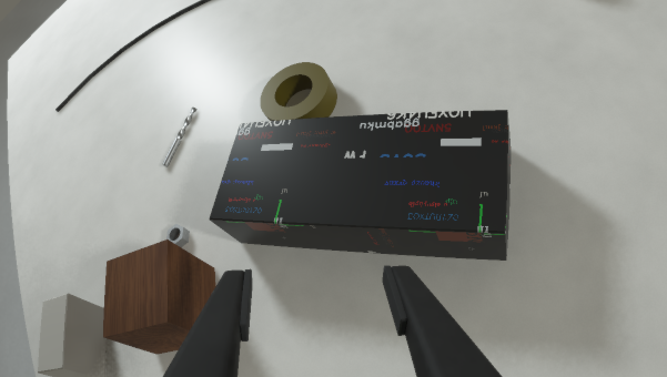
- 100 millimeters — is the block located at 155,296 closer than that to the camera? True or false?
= false
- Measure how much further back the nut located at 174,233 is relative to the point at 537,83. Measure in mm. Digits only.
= 50
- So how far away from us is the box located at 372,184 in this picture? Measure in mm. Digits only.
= 262
